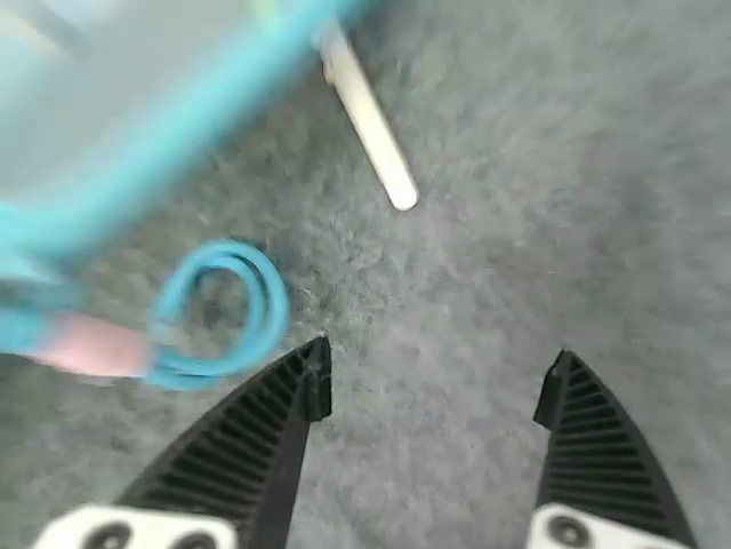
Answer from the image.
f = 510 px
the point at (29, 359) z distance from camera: 222 millimetres.
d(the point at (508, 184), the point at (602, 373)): 102 millimetres.
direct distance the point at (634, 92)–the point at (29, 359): 293 millimetres.
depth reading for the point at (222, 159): 221 millimetres.
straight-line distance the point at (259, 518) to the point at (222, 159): 172 millimetres.
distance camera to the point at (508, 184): 234 millimetres.
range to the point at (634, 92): 236 millimetres.
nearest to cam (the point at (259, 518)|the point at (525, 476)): The point at (259, 518).
